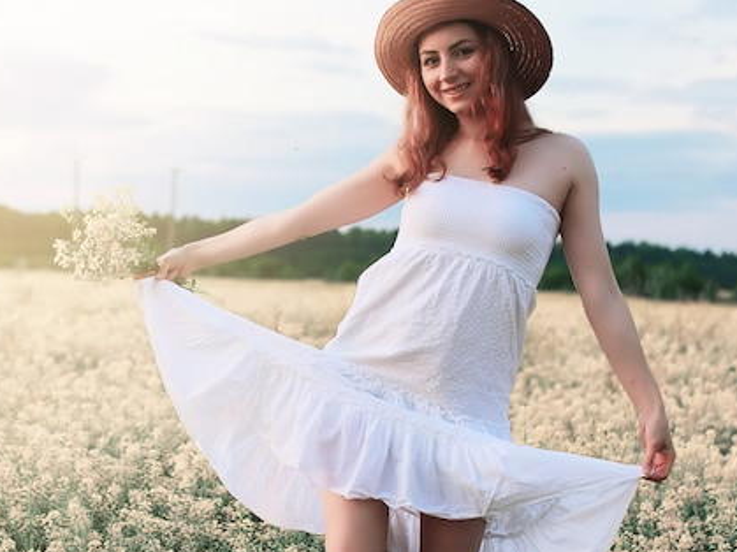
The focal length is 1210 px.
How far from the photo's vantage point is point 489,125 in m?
4.49

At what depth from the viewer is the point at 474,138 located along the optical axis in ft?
15.1

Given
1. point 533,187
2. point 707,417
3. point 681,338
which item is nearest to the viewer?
point 533,187

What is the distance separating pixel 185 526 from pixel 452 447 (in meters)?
1.81

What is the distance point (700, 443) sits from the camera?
24.5 ft

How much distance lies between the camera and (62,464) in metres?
6.41

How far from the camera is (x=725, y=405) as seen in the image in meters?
9.15

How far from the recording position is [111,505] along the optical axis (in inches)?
238

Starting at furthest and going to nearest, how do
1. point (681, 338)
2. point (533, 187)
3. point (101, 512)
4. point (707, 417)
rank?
1. point (681, 338)
2. point (707, 417)
3. point (101, 512)
4. point (533, 187)

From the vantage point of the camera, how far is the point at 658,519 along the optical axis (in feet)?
19.9

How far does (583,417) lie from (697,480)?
1.51 m

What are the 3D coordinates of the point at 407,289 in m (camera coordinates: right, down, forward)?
(0.14, 0.05, 4.51)

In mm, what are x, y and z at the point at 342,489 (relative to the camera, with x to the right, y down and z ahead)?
(-96, 774, 4397)

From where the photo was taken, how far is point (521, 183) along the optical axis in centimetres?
446

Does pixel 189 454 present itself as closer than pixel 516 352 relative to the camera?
No

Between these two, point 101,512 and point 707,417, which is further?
point 707,417

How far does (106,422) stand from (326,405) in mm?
3515

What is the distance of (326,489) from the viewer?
4.55m

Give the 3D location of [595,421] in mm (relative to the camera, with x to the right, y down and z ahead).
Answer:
(1509, 967, 8187)

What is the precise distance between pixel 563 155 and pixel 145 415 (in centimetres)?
394

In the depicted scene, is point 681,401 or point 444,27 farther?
point 681,401

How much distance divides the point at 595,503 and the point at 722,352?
8.47 metres

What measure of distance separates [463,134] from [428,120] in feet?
0.48
